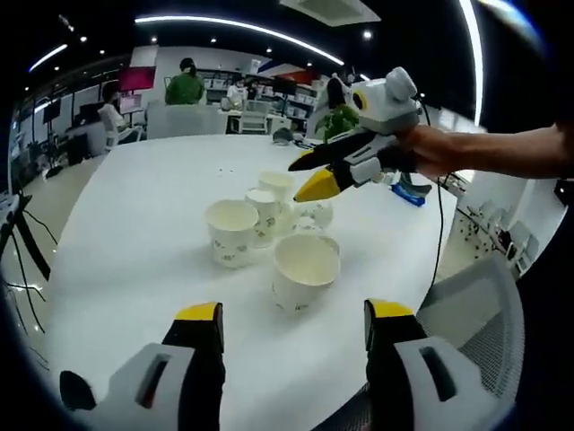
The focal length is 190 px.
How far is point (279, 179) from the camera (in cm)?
38.2
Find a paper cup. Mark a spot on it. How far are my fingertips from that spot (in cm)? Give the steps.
Where the fingertips would meet: at (287, 289), depth ≈ 12.4 cm
Paper cup: at (262, 199), depth ≈ 29.4 cm
Forward = object depth - fingertip depth = 29.4 - 12.4 = 17.0 cm
Right of the fingertips ≈ -4.3 cm
Down from the fingertips ≈ -7.6 cm
Distance = √(forward² + right² + down²) = √(17.0² + (-4.3)² + (-7.6)²) = 19.1 cm
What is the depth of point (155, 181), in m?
0.43
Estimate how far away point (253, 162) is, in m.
0.69
